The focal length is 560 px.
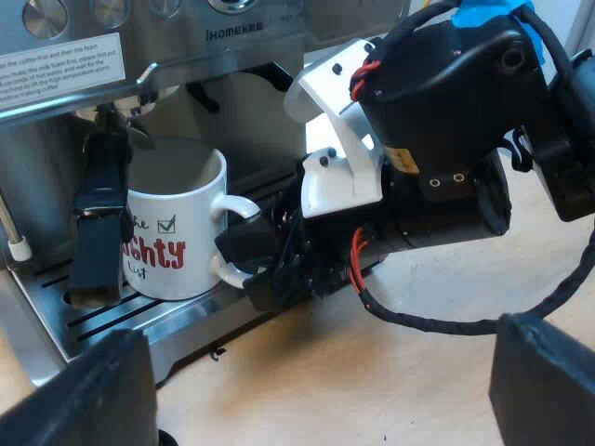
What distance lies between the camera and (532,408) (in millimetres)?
103

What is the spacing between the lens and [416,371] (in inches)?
18.09

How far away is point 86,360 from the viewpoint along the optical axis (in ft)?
0.324

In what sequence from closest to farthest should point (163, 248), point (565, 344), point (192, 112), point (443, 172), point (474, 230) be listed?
point (565, 344)
point (443, 172)
point (474, 230)
point (163, 248)
point (192, 112)

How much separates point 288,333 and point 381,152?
22.9cm

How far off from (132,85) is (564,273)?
458 mm

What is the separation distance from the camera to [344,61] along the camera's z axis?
0.298 metres

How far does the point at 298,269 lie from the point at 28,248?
0.718 feet

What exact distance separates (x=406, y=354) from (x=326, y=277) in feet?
0.583

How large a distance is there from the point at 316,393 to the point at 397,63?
272 millimetres

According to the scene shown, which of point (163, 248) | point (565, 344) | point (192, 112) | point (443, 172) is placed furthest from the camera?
point (192, 112)

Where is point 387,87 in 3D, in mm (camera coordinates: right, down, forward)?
(36, -65, 246)

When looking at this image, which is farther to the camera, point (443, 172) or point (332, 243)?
point (332, 243)

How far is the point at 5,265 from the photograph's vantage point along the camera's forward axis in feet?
1.410

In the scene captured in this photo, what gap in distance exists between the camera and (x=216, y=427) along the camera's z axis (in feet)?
1.330

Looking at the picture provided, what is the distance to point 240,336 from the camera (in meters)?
0.471

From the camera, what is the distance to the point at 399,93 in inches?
9.42

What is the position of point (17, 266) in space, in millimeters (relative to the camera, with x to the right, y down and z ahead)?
(-218, 22, 431)

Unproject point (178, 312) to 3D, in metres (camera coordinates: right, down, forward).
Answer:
(-0.092, 0.055, 0.413)

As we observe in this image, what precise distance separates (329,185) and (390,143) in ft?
0.199

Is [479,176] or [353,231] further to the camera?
[353,231]

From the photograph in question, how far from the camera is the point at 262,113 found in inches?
20.22

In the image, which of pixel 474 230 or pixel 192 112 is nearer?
pixel 474 230
